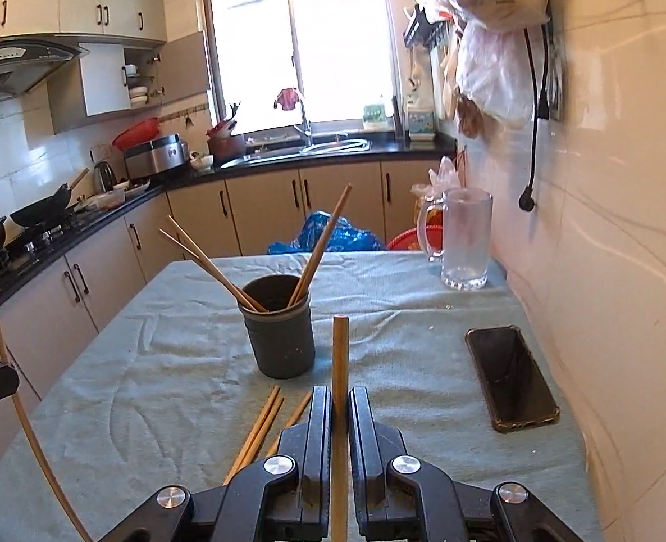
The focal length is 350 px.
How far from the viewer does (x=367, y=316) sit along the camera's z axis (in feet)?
1.604

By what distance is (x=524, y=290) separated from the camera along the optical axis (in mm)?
729

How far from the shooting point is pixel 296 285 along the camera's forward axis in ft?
1.322

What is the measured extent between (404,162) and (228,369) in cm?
127.5

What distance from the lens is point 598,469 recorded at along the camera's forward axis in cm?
34.0

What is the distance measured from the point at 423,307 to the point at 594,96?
0.435 metres

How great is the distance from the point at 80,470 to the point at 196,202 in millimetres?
1544

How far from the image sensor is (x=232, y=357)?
0.435 metres

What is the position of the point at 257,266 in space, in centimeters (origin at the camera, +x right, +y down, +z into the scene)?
(-15.0, -1.0, 67.5)

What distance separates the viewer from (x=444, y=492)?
0.060 metres

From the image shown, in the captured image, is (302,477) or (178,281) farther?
(178,281)

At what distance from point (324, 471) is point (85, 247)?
138.7 cm

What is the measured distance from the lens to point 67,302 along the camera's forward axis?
97.0cm

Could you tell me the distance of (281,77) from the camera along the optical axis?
1.895m

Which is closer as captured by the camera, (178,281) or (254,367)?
(254,367)

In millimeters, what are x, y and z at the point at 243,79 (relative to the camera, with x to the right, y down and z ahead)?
(-564, -1238, 1917)

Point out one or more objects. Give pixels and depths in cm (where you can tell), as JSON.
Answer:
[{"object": "dark grey utensil cup", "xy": [282, 332], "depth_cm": 36.2}, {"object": "glass mug", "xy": [464, 239]}, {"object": "black phone", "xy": [511, 377], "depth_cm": 34.2}]

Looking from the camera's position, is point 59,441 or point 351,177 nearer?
point 59,441
